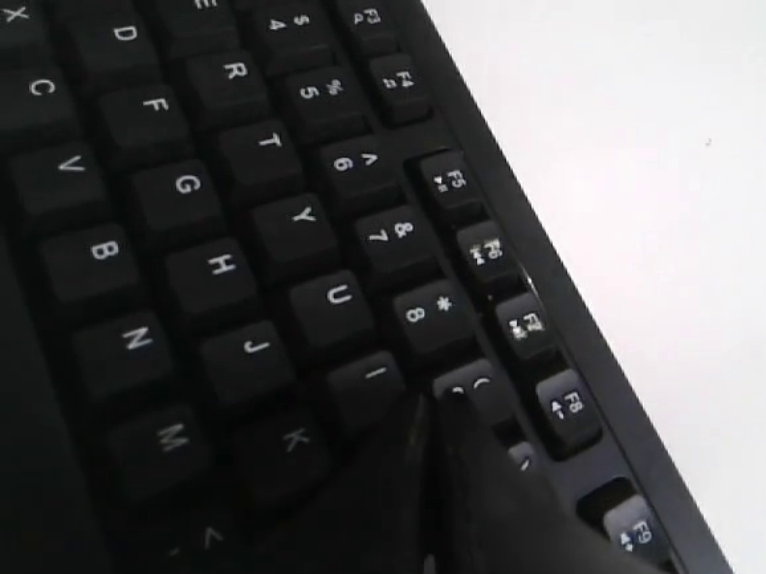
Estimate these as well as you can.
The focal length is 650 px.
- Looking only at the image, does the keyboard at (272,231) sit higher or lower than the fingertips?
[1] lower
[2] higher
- [2]
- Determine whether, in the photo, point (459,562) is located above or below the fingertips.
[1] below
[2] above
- [1]
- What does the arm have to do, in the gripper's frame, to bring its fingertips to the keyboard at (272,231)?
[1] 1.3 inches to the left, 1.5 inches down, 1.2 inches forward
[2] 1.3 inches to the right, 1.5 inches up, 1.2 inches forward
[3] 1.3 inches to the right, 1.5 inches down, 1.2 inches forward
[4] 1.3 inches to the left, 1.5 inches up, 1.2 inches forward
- [4]
